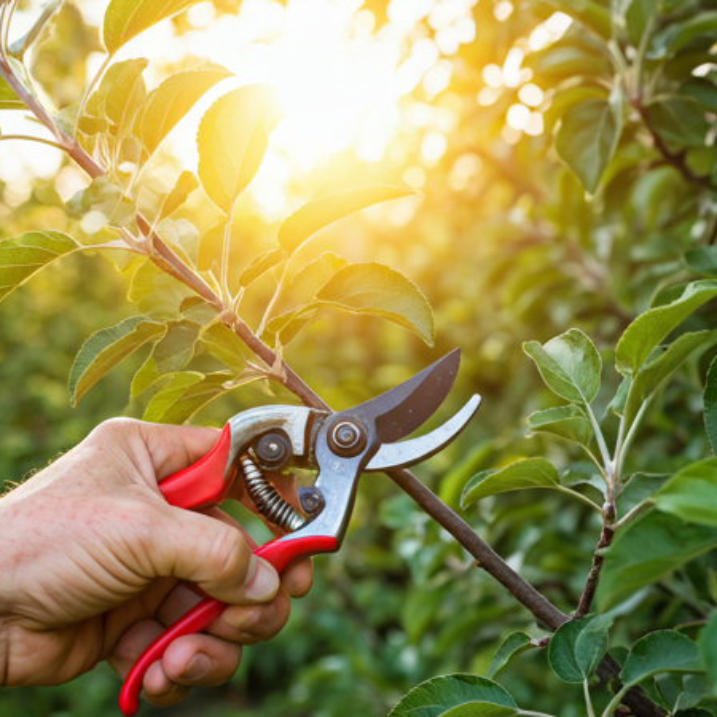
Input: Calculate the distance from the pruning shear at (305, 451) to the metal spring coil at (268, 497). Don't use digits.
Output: Three centimetres
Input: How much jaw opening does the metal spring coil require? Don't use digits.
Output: One centimetre
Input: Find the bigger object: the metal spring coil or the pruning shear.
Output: The pruning shear
